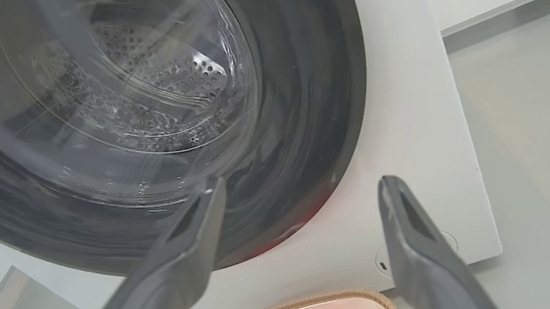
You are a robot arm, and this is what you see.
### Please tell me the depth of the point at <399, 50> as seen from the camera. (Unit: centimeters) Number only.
35.1

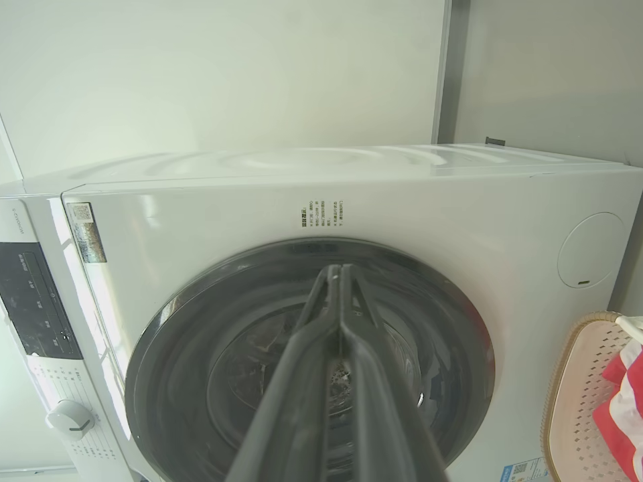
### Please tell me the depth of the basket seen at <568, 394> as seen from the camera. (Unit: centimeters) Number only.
40.6

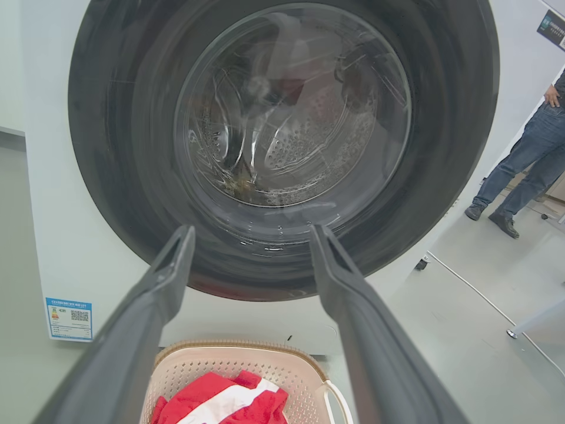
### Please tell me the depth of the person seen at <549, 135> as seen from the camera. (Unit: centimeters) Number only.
186.0

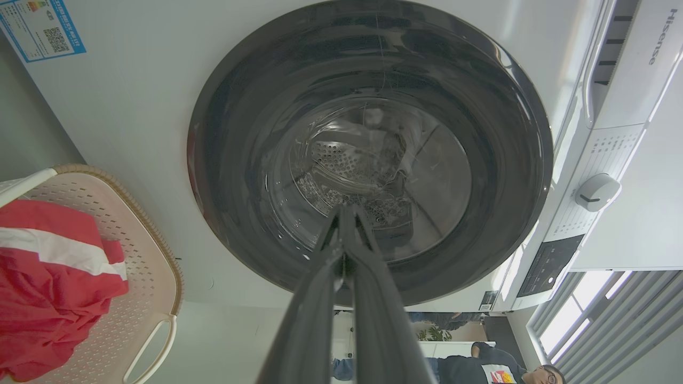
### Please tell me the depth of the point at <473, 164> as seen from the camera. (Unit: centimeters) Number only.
32.9

